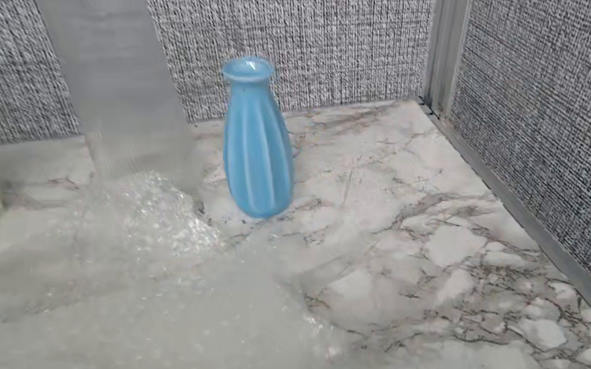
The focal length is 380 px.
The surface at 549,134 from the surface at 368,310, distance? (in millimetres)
roughly 276 mm

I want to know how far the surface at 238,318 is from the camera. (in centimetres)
Estimated at 29.1 cm.

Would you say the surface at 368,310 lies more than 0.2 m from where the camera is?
Yep

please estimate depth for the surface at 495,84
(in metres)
I'd say 0.448 m.

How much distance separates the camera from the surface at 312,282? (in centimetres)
Maybe 30.9 cm.

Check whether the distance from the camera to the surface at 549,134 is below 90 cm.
Yep

